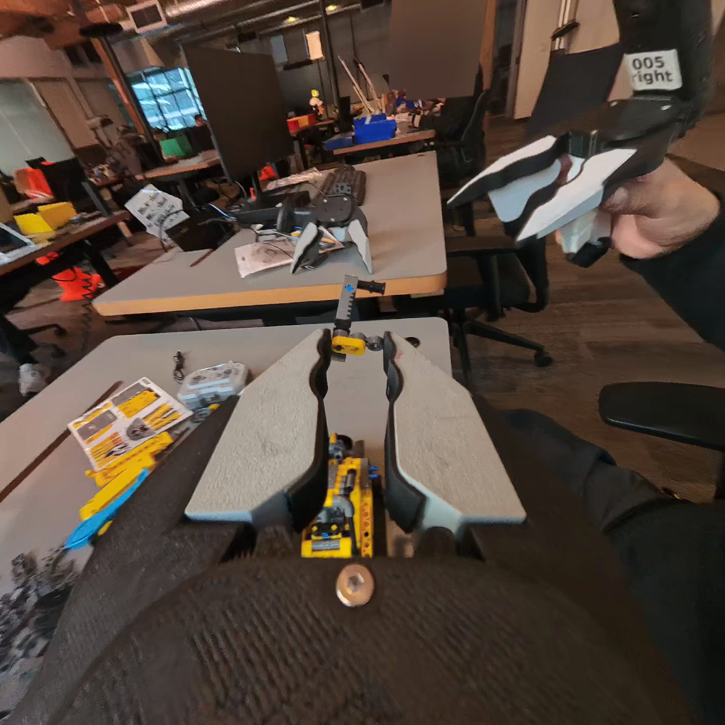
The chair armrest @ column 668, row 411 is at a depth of 0.38m.
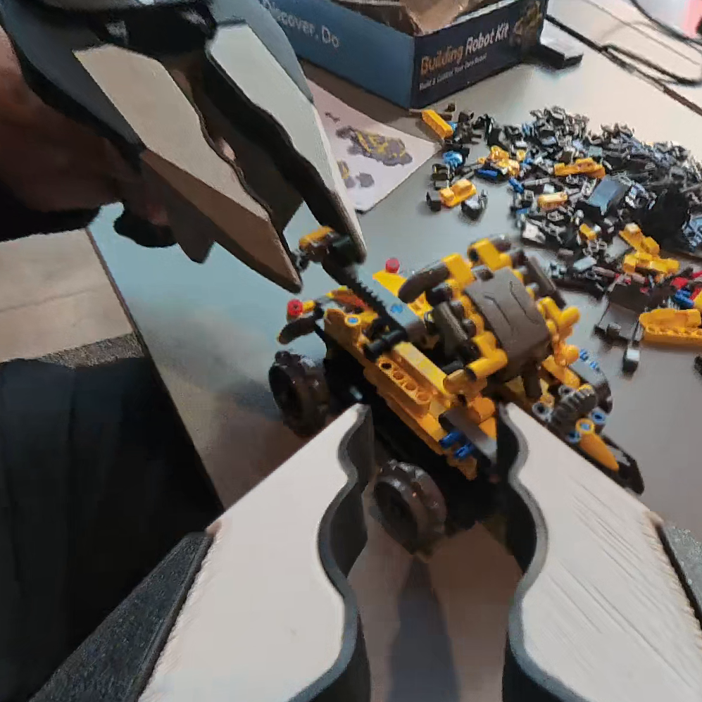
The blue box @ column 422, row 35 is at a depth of 0.52m.
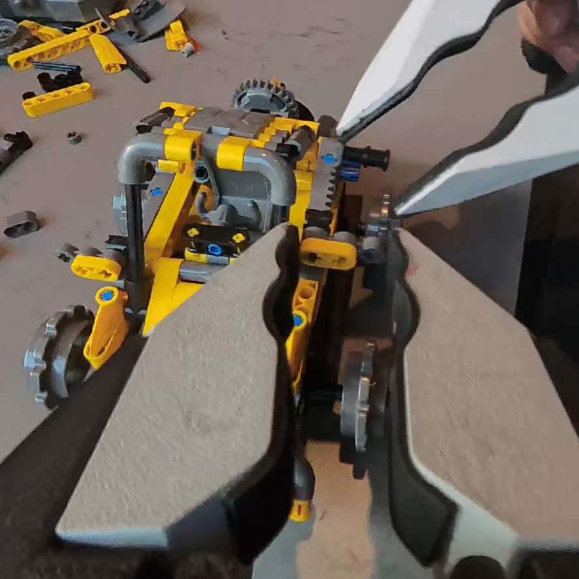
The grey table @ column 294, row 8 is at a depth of 0.39m.
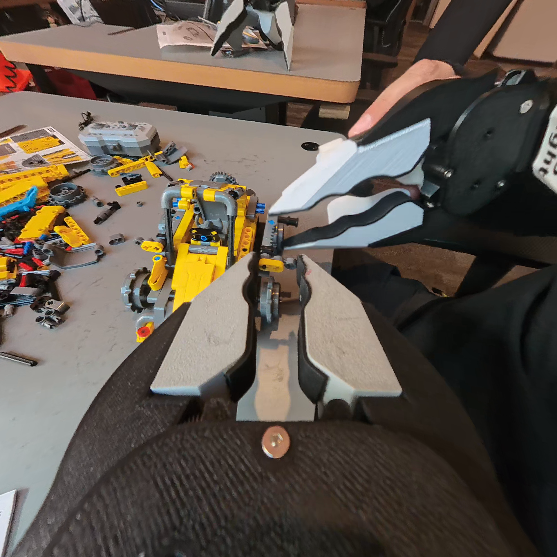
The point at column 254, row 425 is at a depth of 0.05m.
